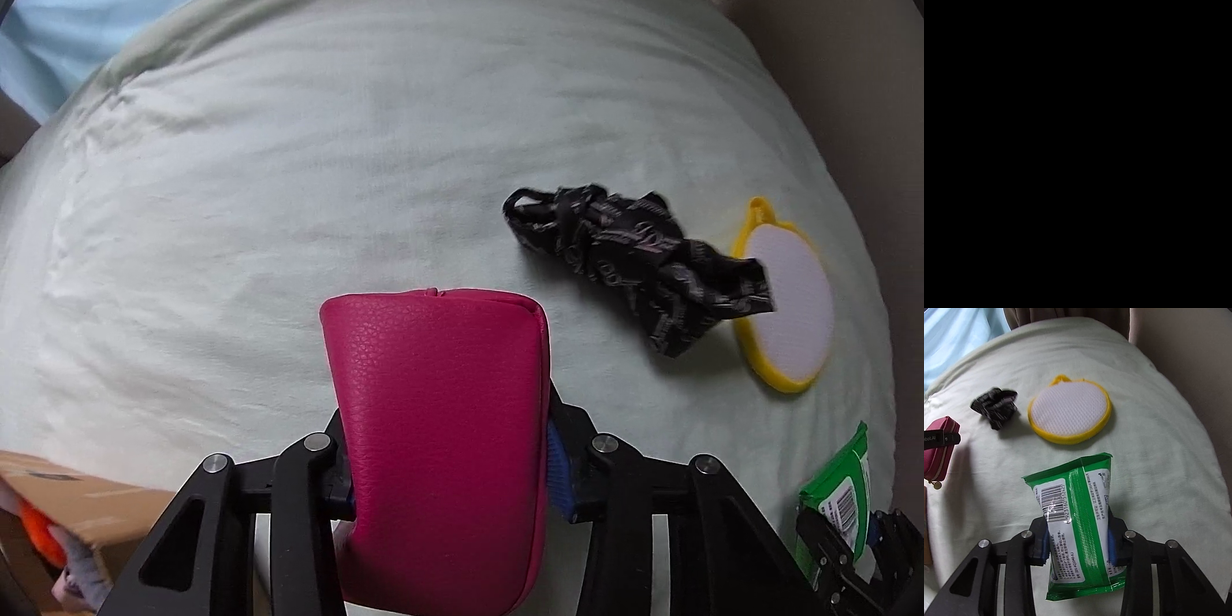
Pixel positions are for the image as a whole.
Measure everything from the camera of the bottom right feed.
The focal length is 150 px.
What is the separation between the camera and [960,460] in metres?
0.176

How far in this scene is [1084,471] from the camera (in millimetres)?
94

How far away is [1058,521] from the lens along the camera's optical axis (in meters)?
0.085

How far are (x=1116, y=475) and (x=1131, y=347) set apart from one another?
12.93 inches

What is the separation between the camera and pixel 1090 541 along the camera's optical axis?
0.249 ft

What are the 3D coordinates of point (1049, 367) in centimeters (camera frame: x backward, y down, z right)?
(-23.9, -18.6, -5.6)

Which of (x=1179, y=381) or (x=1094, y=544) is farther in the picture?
(x=1179, y=381)

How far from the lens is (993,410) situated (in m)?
0.159

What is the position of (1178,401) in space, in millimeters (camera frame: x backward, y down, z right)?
(-181, -100, 165)

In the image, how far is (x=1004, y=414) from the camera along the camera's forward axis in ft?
0.584

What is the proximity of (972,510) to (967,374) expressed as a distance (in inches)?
16.87

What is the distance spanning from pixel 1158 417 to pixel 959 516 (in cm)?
30.5

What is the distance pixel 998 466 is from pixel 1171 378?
0.552 meters

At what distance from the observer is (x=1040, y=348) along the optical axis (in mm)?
283

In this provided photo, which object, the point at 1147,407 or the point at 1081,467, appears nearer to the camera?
the point at 1081,467

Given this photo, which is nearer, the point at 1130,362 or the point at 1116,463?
the point at 1116,463

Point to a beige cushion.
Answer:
(1207, 379)

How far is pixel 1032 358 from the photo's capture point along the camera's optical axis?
0.265 m

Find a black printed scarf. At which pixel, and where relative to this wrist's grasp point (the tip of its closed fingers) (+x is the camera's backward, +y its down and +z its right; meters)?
(996, 410), offset (-0.033, -0.110, -0.106)
